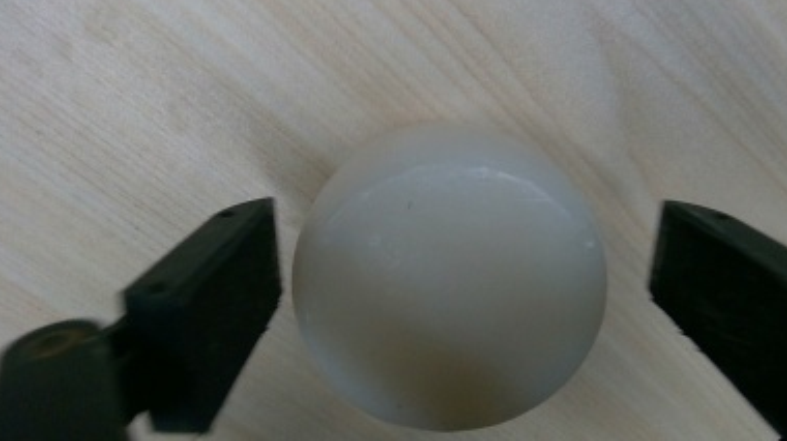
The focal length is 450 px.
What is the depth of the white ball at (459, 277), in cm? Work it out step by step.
True span ≈ 5.8 cm
Endpoints: (293, 277), (603, 277)
Span in the image = 603 − 293 = 310 px
Distance = focal length × true span ÷ span in the image = 450 × 5.8 ÷ 310 = 8.4 cm
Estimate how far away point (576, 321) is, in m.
0.084
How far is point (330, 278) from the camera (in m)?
0.081
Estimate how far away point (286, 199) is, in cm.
11.8
